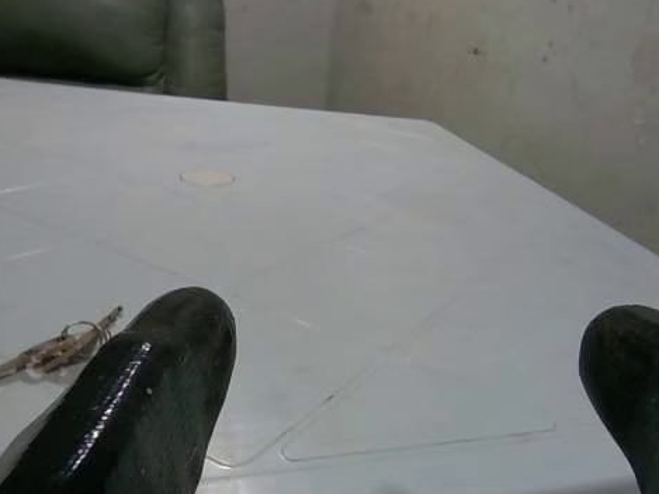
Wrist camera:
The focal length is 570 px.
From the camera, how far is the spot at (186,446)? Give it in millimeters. Around 80 millimetres
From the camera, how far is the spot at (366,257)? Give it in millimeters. Around 416 millimetres
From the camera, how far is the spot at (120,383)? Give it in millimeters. Around 69 millimetres
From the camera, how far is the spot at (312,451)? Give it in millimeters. Around 232 millimetres
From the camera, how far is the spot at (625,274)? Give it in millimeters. Around 446 millimetres
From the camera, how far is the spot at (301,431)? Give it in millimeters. Around 242 millimetres
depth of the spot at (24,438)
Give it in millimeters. Around 64 millimetres
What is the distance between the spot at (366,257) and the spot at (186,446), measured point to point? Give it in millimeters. Around 339 millimetres
